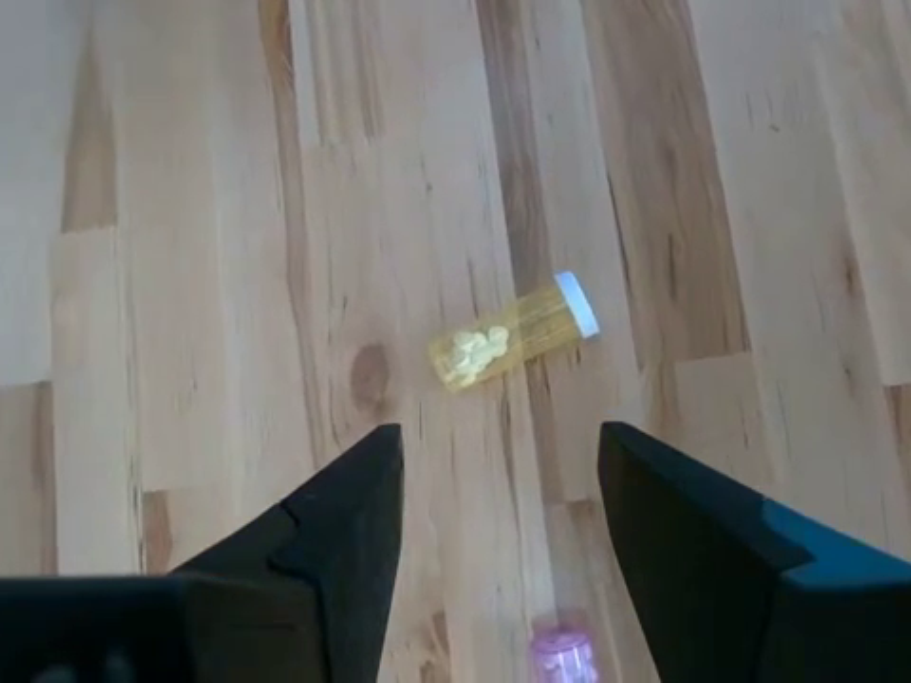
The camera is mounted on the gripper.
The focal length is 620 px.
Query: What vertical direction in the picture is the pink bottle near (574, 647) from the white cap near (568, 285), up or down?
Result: down
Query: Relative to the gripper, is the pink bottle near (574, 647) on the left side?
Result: no
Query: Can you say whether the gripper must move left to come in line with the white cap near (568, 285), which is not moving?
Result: no
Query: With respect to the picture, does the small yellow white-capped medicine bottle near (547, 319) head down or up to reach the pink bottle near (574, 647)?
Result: down
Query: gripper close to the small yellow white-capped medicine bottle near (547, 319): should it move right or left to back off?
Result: left
